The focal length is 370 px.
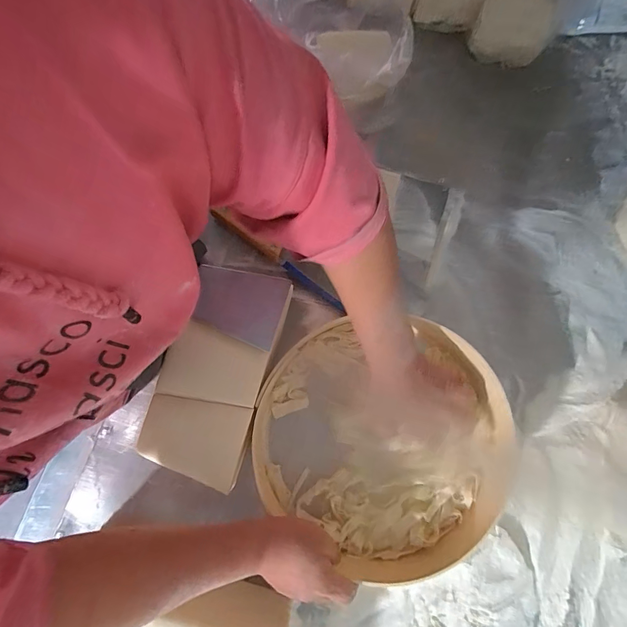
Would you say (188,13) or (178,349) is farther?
(178,349)

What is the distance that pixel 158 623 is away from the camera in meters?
0.367

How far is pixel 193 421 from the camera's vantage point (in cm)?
40.3

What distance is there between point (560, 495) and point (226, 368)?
18.54 inches

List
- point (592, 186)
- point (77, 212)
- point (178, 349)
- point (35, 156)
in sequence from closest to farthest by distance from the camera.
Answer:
point (35, 156) → point (77, 212) → point (178, 349) → point (592, 186)

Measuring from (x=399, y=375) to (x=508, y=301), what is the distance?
279 mm

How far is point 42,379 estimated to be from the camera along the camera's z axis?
204 millimetres

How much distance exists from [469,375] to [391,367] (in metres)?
0.130

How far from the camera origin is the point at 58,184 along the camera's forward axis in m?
0.144

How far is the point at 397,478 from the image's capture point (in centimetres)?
46.6

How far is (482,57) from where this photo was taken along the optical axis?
2.074ft

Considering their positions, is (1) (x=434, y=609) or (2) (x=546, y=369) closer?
(1) (x=434, y=609)

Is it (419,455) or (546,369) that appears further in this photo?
(546,369)

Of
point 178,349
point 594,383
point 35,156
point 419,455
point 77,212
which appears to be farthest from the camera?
point 594,383

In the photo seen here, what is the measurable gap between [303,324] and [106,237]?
14.21 inches

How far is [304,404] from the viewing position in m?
0.485

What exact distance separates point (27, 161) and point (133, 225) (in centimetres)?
5.3

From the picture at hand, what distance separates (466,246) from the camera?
57.0 centimetres

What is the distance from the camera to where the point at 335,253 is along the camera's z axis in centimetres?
32.1

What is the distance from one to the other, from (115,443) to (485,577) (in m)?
0.508

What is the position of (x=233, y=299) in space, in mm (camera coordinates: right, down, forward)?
(-89, -16, 419)

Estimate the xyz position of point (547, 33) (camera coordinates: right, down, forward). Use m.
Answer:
(0.367, -0.440, 0.589)

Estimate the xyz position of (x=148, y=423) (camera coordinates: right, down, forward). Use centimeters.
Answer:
(-17.6, 11.6, 39.8)
